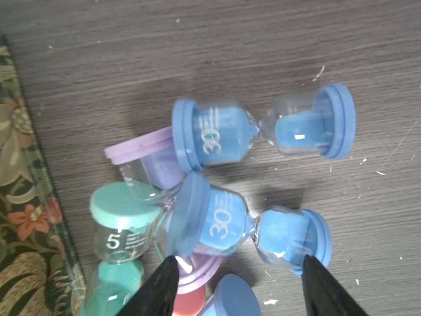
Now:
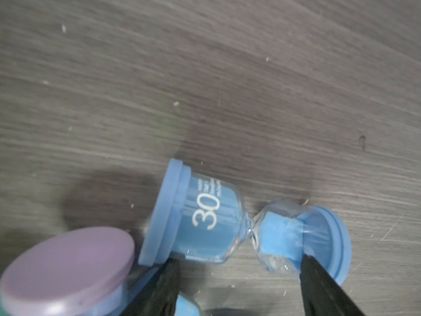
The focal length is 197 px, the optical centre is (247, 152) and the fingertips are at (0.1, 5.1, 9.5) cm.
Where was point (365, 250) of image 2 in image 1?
[418, 105]
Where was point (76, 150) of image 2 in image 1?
[129, 83]
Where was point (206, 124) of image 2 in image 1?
[205, 27]
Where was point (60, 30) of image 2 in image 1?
[94, 1]
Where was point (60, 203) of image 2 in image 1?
[132, 125]
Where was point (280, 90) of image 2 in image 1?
out of view
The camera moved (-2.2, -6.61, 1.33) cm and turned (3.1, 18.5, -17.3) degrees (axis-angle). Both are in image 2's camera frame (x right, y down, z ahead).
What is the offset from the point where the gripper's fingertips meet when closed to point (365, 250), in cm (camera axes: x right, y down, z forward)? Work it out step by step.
Same point in image 1: (418, 105)
Lens distortion: small, but non-square pixels can throw off triangulation
Depth ≈ 15.9 cm
Right of the camera ≈ 9.6 cm
Down from the camera ≈ 7.4 cm
Offset = (right, down, depth) - fingertips = (9.6, 7.4, 15.9) - (0.1, 5.1, 9.5) = (9.5, 2.3, 6.4) cm
Between the fingers? no
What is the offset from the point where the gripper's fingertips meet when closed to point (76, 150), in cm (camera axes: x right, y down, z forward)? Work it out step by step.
Same point in image 1: (129, 83)
Lens distortion: small
With the camera's turn undone = (129, 83) rotated by (-3.1, -18.5, 17.3) degrees = (59, 26)
Disparity in y = 26 - 150 = -124 px
Pixels from centre = 26 - 152 = -126 px
Depth = (focal length * move down - pixels from centre * move ahead) / disparity = (197 * (-6.61) - (-126) * 1.33) / (-124) = (-1302.17 - (-167.58)) / (-124) = -1134.59 / (-124) = 9.1 cm
Right of the camera = (x - centre x) * depth / focal length = (76 - 247) * 9.1 / 197 = -7.9 cm
Down from the camera = (y - centre y) * depth / focal length = (150 - 152) * 9.1 / 197 = -0.1 cm
Offset = (right, down, depth) - fingertips = (-7.9, -0.1, 9.1) - (0.1, 5.1, 9.5) = (-8.0, -5.2, -0.4) cm
Between the fingers? no
